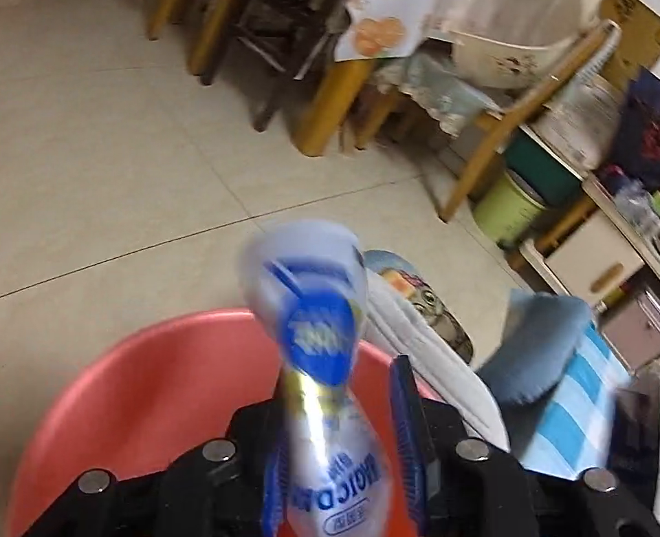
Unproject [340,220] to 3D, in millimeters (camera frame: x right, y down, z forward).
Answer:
(30, -136, 1195)

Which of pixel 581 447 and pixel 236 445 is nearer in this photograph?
pixel 236 445

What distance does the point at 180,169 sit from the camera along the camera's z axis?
1032 millimetres

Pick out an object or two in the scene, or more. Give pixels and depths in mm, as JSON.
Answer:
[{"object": "pink bin", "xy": [161, 434], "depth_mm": 196}]

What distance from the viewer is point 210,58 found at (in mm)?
1310

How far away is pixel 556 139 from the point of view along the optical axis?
1315 millimetres

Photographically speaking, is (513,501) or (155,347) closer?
(513,501)

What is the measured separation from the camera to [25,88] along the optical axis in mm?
949

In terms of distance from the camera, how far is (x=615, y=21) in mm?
1142

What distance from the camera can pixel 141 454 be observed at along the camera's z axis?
0.185 m

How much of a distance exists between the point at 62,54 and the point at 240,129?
0.752 m

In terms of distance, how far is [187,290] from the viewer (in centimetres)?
81.8

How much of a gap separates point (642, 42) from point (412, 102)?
101.3 cm

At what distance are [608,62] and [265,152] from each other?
134.3 centimetres

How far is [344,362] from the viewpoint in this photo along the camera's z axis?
0.100 meters

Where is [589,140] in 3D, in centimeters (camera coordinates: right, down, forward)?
(93.0, -46.2, 125.9)

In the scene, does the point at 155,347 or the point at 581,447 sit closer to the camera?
the point at 155,347

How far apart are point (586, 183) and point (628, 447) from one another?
1.129 meters
